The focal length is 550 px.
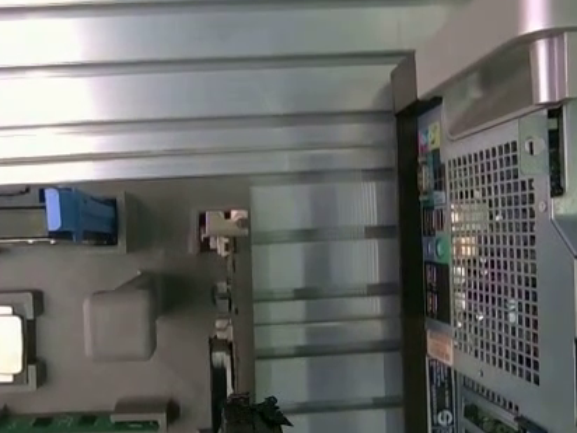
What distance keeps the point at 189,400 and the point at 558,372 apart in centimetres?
22.6

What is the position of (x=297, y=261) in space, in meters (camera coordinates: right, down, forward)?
(0.006, 0.031, 0.383)

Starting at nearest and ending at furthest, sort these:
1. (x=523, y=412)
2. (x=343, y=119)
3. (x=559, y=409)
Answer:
(x=559, y=409) < (x=523, y=412) < (x=343, y=119)

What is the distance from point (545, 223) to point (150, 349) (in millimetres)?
175

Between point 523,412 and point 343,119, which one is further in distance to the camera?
point 343,119

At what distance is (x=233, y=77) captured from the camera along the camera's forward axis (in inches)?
14.97

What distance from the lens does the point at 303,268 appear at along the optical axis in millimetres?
384

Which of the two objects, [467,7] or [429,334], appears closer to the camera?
[467,7]

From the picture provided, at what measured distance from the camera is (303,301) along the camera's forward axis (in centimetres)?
38.3

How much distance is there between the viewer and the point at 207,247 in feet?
1.142

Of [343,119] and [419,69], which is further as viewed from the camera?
[343,119]

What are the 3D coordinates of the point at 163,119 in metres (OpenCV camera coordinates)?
(-0.085, -0.066, 0.373)

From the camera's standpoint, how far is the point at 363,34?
1.288 feet

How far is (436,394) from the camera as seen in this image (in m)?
0.375

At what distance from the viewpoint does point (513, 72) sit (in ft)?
0.848

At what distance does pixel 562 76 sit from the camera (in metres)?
0.233

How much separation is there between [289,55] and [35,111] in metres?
0.177

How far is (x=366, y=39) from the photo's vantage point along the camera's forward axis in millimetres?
393

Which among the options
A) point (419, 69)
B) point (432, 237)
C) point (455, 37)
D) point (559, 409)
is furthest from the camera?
point (432, 237)

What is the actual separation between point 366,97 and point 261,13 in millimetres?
92

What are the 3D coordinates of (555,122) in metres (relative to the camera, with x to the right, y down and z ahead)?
(0.111, -0.039, 0.246)

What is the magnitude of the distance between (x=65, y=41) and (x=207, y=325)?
216 mm

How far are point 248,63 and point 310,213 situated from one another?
0.111m
